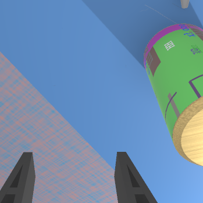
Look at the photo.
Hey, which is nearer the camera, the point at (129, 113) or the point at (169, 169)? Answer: The point at (129, 113) is the nearer one.
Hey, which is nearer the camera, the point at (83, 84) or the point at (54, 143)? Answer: The point at (83, 84) is the nearer one.
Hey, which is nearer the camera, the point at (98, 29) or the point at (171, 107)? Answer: The point at (171, 107) is the nearer one.
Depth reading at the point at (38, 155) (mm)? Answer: The camera is 348 mm from the point at (38, 155).
